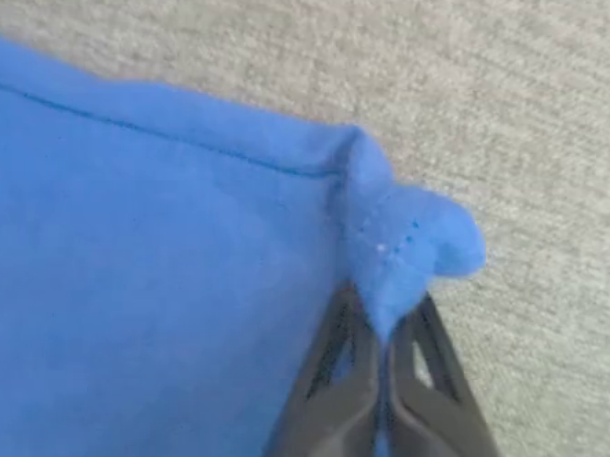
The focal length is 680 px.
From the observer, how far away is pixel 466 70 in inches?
4.13

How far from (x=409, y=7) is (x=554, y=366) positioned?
6.1 centimetres

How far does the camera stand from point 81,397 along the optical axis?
0.098 meters

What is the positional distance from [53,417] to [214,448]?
2.3 cm

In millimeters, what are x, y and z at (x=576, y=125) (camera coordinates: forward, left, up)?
(107, -44, 17)

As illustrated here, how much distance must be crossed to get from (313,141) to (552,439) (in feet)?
0.201

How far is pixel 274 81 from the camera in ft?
0.334

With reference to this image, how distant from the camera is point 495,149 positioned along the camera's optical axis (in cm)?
10.5

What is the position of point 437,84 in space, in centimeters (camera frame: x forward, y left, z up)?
(10.4, -2.1, 2.3)

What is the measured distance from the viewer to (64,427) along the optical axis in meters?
0.098

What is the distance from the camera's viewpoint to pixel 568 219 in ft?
0.349

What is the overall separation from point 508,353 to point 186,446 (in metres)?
0.051

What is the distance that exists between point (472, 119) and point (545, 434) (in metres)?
0.052

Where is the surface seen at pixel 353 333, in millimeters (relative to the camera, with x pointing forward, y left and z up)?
(91, -7, -14)

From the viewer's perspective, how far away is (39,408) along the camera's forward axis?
9.8 cm

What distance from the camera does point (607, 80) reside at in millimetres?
107

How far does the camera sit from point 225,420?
3.95 inches
